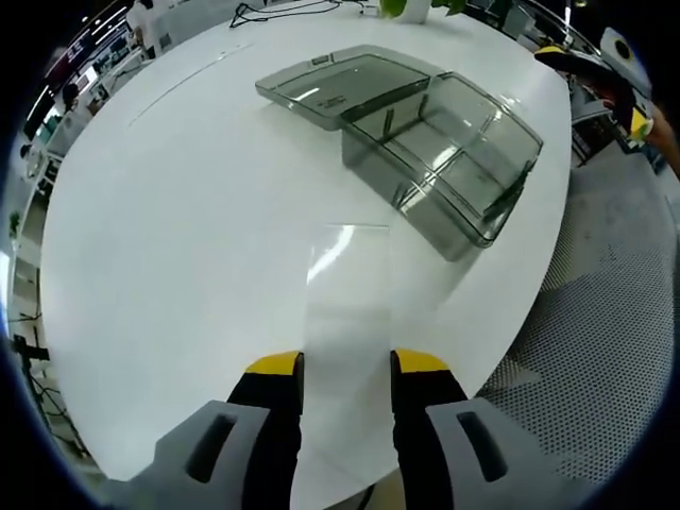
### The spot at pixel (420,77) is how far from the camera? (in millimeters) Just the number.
170

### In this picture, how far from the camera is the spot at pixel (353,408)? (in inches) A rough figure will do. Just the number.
4

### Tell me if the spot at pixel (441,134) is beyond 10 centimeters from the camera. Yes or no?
Yes

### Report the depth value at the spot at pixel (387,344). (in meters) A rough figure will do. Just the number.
0.13

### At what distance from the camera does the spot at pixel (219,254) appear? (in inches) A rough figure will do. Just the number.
5

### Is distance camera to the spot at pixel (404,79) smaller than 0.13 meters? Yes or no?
No

